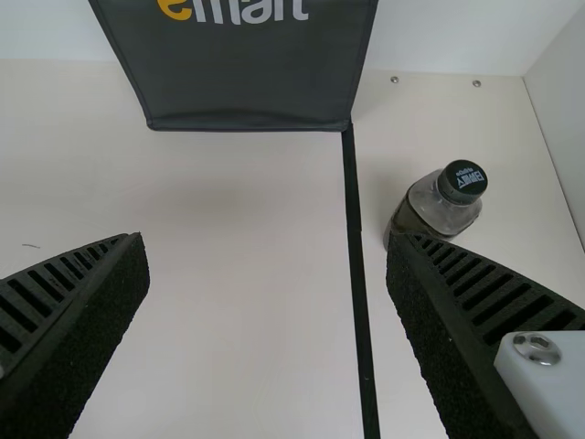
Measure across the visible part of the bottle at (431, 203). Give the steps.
True size ≈ 6.3 cm
Edge pixels: (417, 182), (453, 236)
Size in pixels = sqrt((453 - 417)^2 + (236 - 182)^2) = 65 px
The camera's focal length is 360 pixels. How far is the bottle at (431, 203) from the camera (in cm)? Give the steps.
Depth = focal length * true size / size in pixels = 360 * 6.3 / 65 = 34.9 cm
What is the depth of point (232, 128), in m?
0.527
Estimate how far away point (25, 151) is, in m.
0.503
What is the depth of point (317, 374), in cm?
39.9
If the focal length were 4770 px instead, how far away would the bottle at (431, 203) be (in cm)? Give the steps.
Depth = focal length * true size / size in pixels = 4770 * 6.3 / 65 = 462.3 cm
